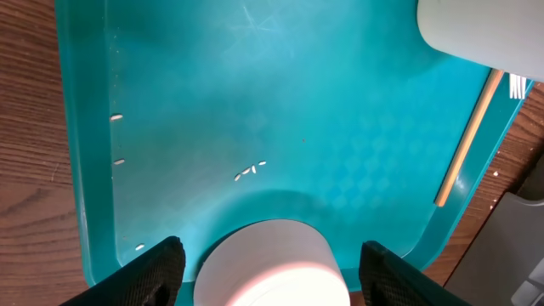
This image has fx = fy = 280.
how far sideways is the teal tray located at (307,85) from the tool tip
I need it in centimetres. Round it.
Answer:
About 2 centimetres right, I think.
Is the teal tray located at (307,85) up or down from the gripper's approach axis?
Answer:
Move the gripper up.
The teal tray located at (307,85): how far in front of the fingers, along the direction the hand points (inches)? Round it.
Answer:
Around 4 inches forward.
